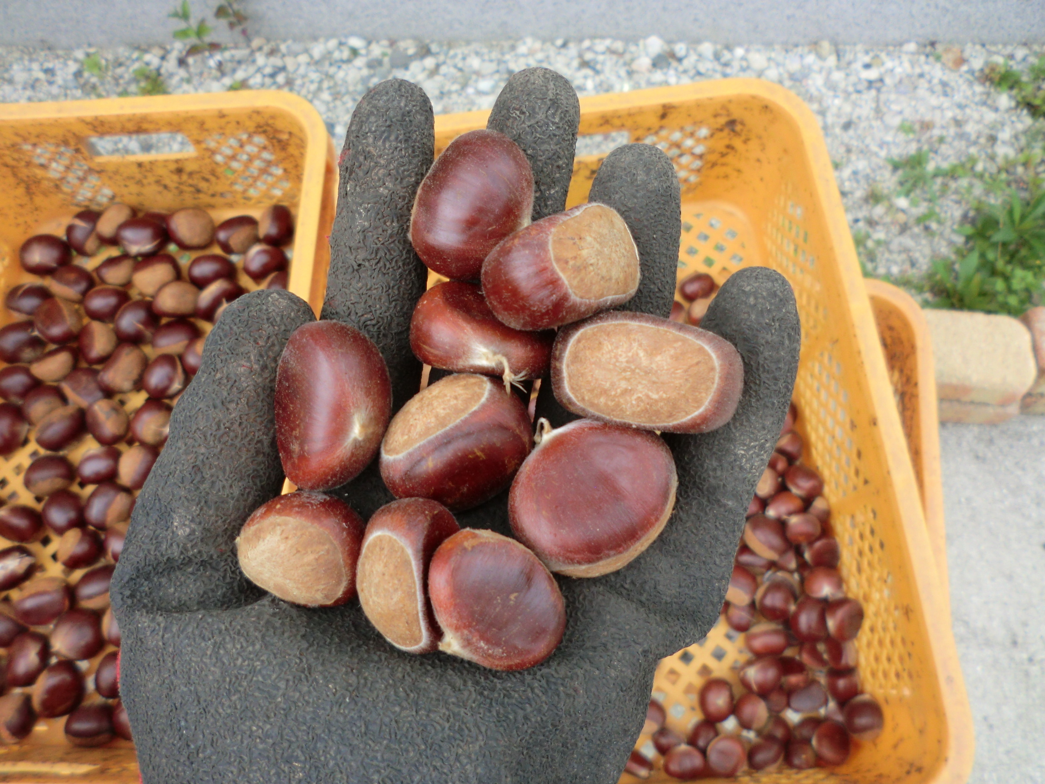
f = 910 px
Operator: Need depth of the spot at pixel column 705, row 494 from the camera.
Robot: 25.4 cm
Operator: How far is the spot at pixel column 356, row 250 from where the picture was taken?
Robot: 26.7 cm
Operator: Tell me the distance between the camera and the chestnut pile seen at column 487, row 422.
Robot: 23.8 cm
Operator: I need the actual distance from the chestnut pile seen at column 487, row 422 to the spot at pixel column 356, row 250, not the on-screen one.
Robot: 7.0 cm
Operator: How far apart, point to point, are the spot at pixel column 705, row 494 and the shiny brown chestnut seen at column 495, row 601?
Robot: 7.3 cm
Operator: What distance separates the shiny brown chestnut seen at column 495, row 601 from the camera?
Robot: 21.3 cm
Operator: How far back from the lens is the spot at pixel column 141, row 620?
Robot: 23.1 cm
